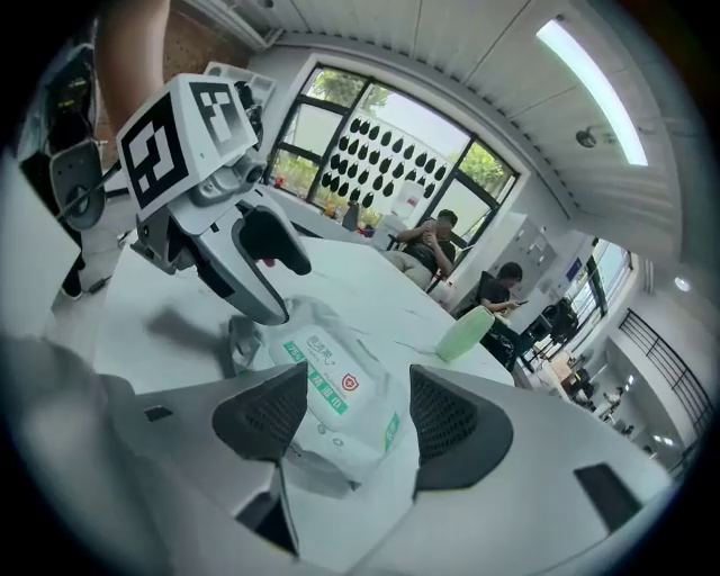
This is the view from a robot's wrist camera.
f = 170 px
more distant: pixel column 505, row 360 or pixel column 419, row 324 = Pixel column 505, row 360.
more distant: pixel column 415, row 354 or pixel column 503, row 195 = Pixel column 503, row 195.
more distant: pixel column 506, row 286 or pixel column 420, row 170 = Pixel column 420, row 170.
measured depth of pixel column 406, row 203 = 1.8 meters.
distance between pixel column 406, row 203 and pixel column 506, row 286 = 1.5 meters.
